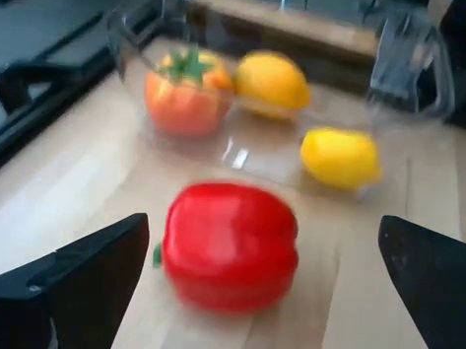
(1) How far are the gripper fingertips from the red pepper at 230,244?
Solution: I estimate 64 mm.
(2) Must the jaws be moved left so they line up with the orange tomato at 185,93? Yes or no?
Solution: yes
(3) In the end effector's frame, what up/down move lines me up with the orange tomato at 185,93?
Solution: Move the gripper 29 mm up.
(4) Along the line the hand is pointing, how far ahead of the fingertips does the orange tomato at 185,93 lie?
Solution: The orange tomato at 185,93 is 171 mm ahead.
